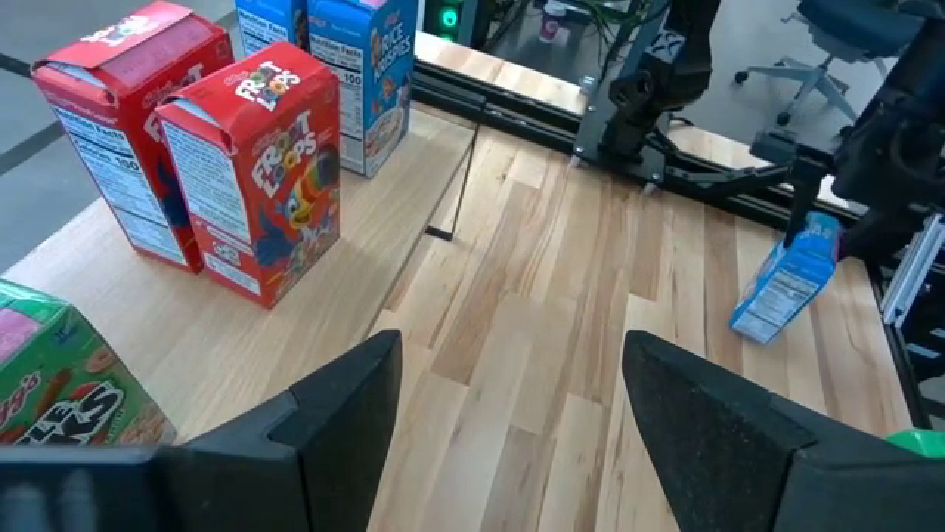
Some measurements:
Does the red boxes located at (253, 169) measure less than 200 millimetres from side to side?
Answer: Yes
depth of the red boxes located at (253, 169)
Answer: 8.1 inches
